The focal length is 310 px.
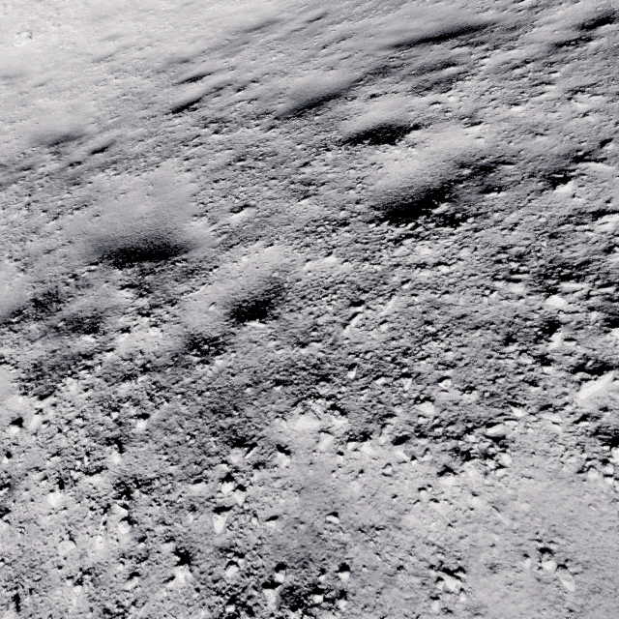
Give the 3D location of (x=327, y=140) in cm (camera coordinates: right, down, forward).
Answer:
(17, -164, 301)

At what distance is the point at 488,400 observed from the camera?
1.39 m

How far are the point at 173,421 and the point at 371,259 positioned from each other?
5.10 ft

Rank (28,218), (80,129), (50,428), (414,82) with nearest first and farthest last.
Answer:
(50,428) → (414,82) → (28,218) → (80,129)

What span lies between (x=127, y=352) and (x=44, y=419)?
0.62 m

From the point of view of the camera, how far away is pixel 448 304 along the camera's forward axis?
67.7 inches

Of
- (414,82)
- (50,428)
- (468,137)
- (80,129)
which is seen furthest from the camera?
(80,129)

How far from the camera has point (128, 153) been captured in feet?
13.3

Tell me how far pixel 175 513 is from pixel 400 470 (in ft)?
3.54

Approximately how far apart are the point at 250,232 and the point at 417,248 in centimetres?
130

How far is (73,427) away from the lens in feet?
6.19

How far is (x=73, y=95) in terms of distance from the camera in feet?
19.3

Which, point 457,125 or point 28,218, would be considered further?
point 28,218

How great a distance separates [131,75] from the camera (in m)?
5.92

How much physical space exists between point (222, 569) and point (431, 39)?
16.9 feet

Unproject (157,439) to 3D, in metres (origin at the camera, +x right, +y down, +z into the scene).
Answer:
(-0.84, 0.72, 1.71)

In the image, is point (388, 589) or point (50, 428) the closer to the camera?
point (388, 589)

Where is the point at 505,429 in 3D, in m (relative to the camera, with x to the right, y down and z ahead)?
(0.83, 0.51, 1.31)

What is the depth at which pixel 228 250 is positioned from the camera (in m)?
2.44

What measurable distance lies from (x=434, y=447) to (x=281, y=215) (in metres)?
1.98

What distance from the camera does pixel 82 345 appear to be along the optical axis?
225 cm

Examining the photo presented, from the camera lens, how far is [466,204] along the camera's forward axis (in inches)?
82.9

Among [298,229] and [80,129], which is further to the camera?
[80,129]
